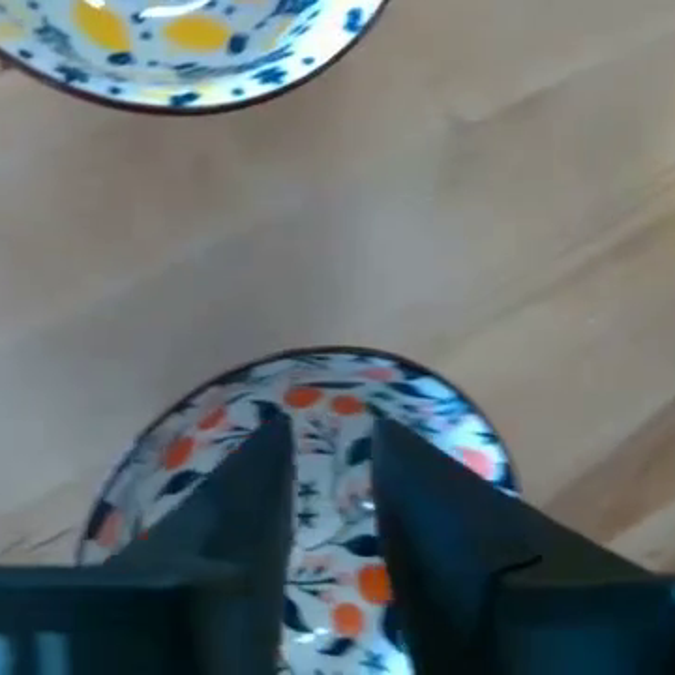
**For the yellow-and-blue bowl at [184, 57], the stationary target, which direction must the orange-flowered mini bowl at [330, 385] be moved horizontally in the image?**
left

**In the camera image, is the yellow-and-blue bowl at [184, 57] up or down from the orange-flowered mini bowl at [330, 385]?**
up

